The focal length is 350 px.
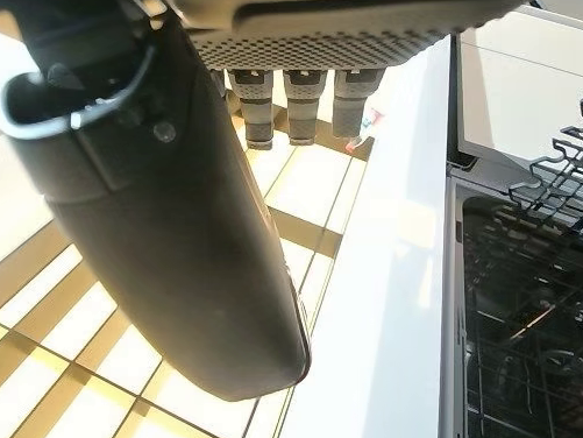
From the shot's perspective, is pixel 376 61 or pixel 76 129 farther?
pixel 376 61

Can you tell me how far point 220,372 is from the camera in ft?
0.26

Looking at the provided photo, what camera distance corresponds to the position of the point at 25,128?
0.05 m

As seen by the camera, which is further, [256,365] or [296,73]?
[296,73]

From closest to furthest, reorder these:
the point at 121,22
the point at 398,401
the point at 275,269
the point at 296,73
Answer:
the point at 121,22, the point at 275,269, the point at 296,73, the point at 398,401

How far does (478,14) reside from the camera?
57 millimetres

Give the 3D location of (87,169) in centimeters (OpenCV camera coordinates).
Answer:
(-3.1, -0.8, 5.3)

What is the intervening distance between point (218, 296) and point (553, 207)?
0.50m

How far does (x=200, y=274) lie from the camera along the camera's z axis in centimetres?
6.5

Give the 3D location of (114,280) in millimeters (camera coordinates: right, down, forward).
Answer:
(-33, 11, 64)

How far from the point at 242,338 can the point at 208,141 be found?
0.140ft

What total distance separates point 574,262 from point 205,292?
1.743ft

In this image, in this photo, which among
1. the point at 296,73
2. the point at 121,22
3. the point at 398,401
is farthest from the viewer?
the point at 398,401

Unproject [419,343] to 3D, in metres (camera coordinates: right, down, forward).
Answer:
(0.093, 0.090, 0.263)

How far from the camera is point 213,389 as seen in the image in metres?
0.09

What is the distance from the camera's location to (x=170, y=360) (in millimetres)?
77

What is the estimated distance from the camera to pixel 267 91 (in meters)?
0.13

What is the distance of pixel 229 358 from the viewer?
0.256 feet

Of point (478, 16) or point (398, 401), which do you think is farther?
point (398, 401)

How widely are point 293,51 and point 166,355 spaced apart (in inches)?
2.80

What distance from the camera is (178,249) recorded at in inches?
2.43

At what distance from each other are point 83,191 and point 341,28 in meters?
0.05
